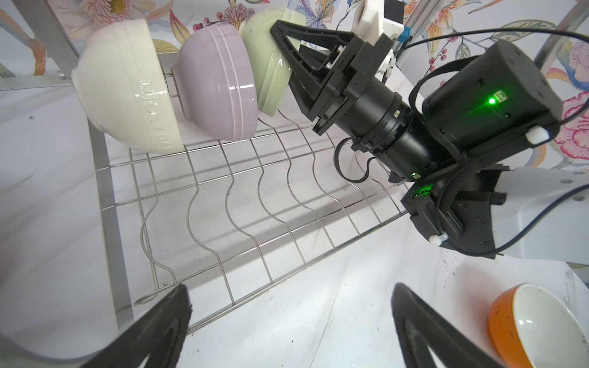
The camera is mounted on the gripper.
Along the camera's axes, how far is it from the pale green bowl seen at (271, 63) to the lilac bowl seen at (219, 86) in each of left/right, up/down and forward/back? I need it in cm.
4.4 cm left / 3.1 cm down / 2.3 cm back.
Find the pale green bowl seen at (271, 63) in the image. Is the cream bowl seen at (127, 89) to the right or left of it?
Left.
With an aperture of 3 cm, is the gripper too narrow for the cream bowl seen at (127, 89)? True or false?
True.
